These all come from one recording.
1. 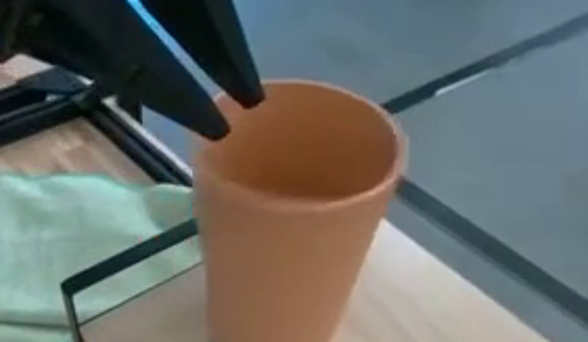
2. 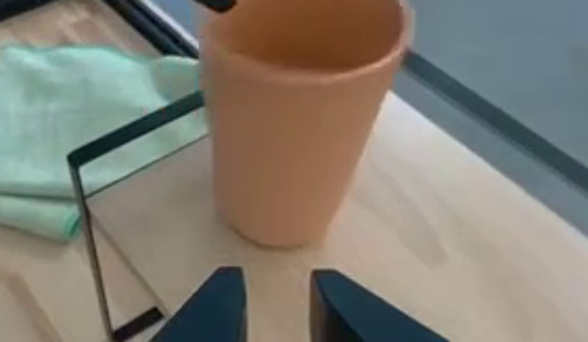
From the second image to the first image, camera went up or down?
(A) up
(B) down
A
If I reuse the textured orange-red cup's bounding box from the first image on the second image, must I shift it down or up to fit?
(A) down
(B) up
B
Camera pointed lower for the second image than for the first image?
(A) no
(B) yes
B
